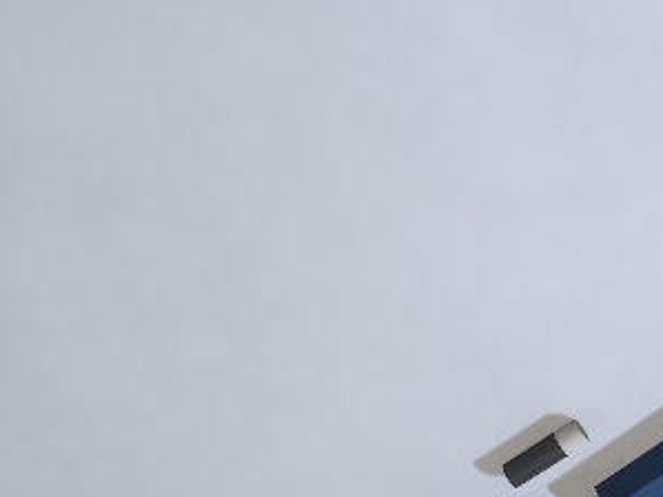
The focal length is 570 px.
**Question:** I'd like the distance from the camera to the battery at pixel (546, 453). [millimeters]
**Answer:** approx. 309 millimeters

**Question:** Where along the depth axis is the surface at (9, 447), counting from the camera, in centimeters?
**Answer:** approx. 38.3 centimeters

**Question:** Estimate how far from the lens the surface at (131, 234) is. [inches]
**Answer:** approx. 12.9 inches

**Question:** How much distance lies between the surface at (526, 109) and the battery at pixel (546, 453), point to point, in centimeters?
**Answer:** approx. 18.8 centimeters

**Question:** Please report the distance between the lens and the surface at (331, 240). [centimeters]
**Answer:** approx. 30.9 centimeters

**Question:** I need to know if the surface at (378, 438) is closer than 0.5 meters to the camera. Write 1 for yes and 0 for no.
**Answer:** 1

